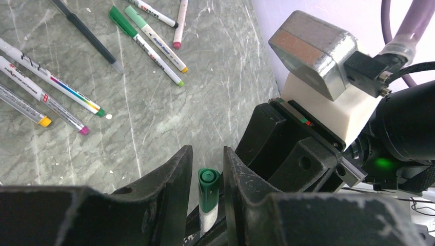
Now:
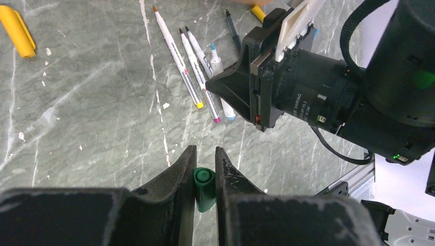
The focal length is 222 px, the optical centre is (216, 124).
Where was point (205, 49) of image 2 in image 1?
[24, 44]
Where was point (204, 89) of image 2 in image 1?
[43, 99]
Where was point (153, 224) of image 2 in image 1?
on the gripper
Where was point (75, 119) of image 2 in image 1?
out of view
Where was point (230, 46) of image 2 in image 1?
[67, 30]
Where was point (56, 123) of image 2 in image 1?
out of view
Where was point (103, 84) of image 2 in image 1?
out of view
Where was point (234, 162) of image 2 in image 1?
[132, 169]
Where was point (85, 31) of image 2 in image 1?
out of view
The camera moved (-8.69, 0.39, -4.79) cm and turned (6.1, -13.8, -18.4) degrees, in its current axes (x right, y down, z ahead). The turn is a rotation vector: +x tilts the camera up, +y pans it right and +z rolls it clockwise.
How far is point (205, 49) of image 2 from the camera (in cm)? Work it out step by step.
Same point in image 1: (24, 44)
Lens distortion: small
Without the rotation = (24, 44) rotated by (-6.1, 13.8, 18.4) degrees = (131, 40)
Disparity in x = 131 − 205 = -74 px
Pixels from centre = 131 − 216 = -85 px
Depth = (focal length × move right − pixels from centre × move ahead) / disparity = (222 × (-8.69) − (-85) × (-4.79)) / (-74) = (-1929.18 − 407.15) / (-74) = -2336.33 / (-74) = 31.6 cm
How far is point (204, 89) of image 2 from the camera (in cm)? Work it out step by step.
Same point in image 1: (43, 99)
Lens distortion: small
Without the rotation = (43, 99) rotated by (-6.1, 13.8, 18.4) degrees = (128, 86)
Disparity in x = 128 − 204 = -76 px
Pixels from centre = 128 − 216 = -88 px
Depth = (focal length × move right − pixels from centre × move ahead) / disparity = (222 × (-8.69) − (-88) × (-4.79)) / (-76) = (-1929.18 − 421.52) / (-76) = -2350.7 / (-76) = 30.9 cm
